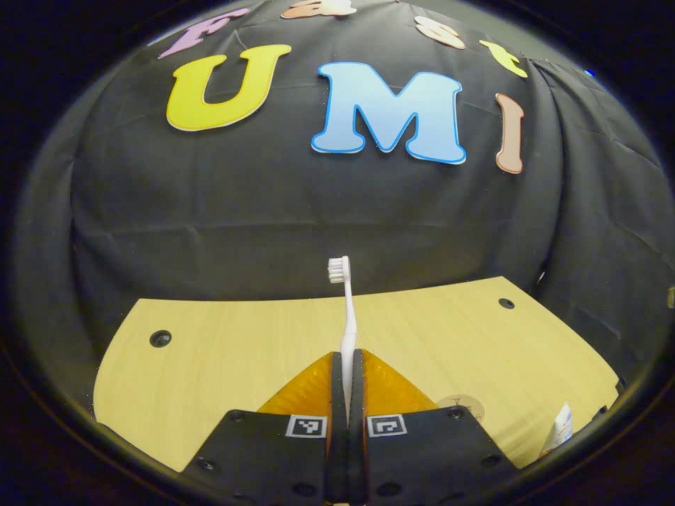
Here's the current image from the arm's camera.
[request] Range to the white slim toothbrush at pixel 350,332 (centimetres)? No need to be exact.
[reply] 15 centimetres.
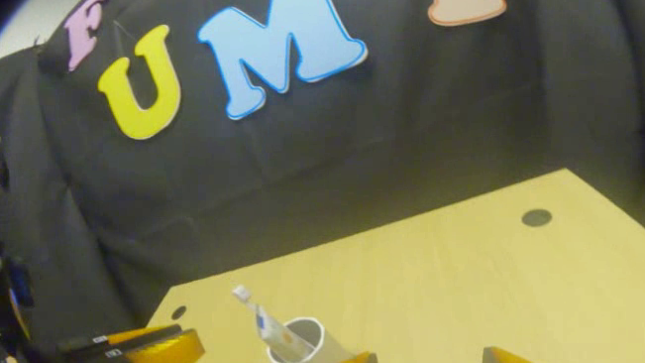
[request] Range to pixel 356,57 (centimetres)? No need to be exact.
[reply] 56 centimetres.
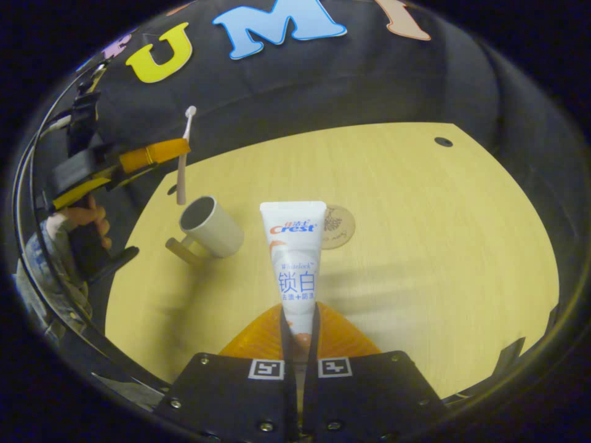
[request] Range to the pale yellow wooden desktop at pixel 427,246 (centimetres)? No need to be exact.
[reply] 26 centimetres.
